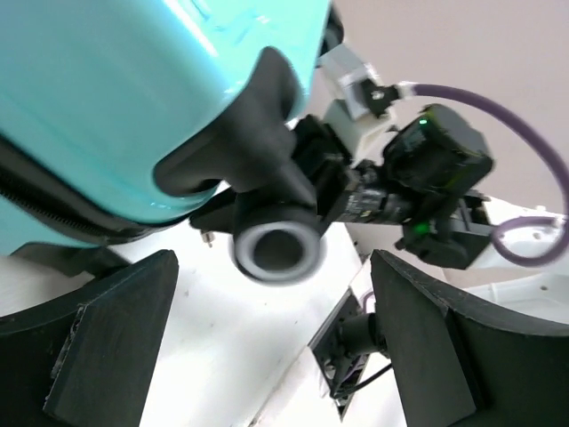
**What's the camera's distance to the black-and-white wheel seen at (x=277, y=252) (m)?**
0.204 meters

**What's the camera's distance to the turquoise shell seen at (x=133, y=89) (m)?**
0.120 meters

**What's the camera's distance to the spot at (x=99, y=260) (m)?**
0.263 meters

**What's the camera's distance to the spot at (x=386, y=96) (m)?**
0.234 meters

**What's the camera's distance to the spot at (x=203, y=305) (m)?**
0.384 meters

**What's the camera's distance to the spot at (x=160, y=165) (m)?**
0.150 meters

